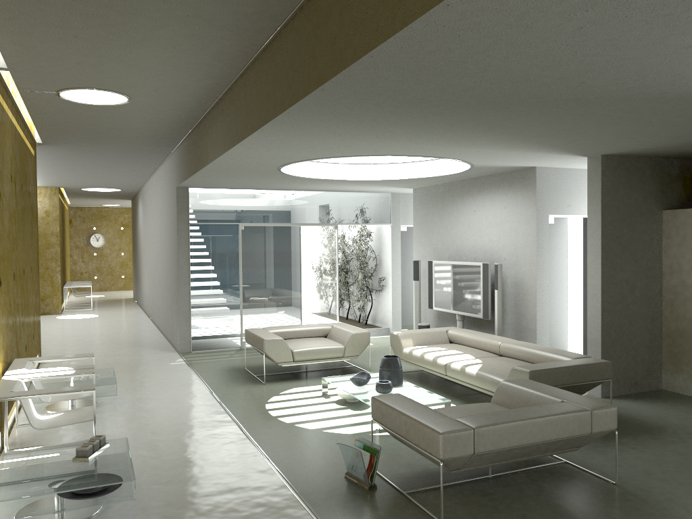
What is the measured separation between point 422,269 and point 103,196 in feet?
40.2

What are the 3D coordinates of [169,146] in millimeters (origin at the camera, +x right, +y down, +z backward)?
(-2763, -1766, -9406)

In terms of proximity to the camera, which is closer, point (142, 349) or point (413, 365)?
point (413, 365)

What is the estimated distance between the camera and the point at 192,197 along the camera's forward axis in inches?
386

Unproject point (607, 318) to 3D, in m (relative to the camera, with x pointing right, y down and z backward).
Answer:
(2.92, 0.66, -6.69)

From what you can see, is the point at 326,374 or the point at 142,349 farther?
the point at 142,349

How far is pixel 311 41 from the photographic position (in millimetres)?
3743

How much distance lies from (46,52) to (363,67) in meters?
2.99

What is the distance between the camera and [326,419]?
5983 millimetres

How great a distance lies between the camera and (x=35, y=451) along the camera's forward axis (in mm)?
4260

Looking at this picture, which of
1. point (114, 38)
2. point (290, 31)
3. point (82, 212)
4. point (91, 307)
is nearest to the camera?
point (290, 31)

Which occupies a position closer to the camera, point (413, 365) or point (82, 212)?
point (413, 365)

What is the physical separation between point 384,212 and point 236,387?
16.3ft

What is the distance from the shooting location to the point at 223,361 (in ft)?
29.5

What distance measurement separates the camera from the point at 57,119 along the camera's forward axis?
7279 mm

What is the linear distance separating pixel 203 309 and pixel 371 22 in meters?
7.64

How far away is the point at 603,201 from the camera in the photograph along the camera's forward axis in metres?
6.63

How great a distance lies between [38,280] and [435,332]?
590 centimetres

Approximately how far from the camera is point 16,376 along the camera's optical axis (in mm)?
5017

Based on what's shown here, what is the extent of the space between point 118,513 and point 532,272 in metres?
5.60

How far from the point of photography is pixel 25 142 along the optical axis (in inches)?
297

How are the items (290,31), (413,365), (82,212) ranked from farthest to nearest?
(82,212)
(413,365)
(290,31)

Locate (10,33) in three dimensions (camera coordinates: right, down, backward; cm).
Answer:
(-243, -164, -434)
